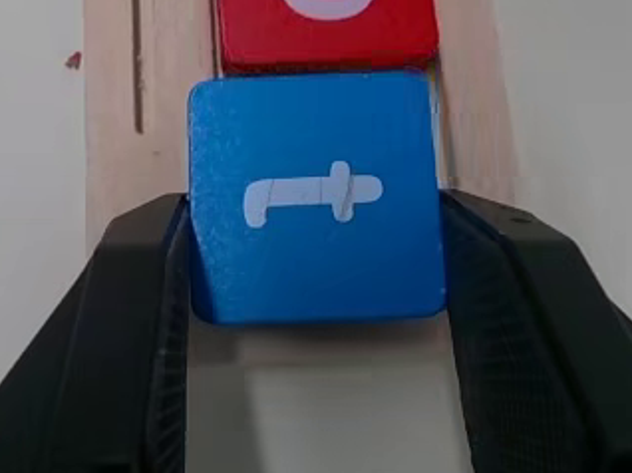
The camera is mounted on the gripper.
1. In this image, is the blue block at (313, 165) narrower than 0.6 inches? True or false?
False.
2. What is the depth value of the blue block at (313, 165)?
That's 9.8 centimeters.
